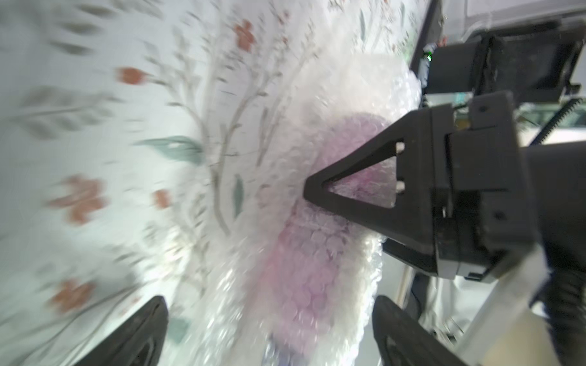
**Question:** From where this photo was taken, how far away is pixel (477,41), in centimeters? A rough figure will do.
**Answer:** 31

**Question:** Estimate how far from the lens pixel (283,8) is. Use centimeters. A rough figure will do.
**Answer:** 14

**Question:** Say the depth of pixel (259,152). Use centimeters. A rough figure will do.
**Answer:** 14

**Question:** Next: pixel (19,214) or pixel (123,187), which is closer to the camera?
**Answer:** pixel (19,214)

